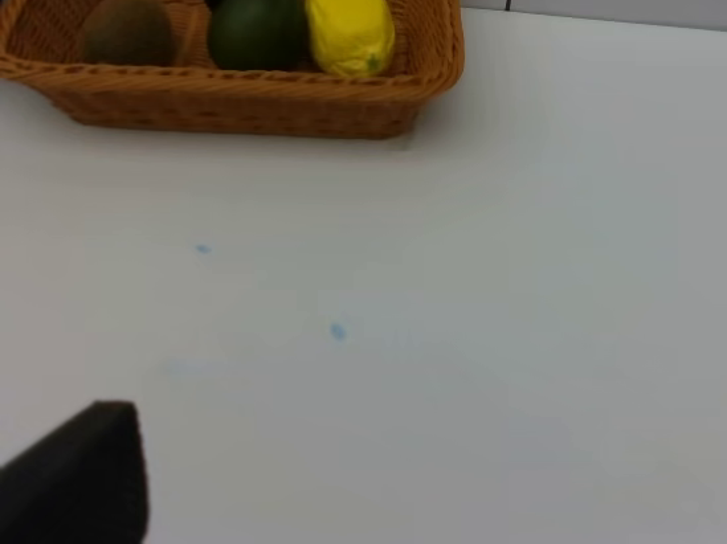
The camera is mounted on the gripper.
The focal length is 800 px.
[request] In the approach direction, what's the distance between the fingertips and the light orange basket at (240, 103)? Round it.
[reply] Roughly 41 centimetres.
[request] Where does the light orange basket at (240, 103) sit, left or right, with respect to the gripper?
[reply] Looks like left.
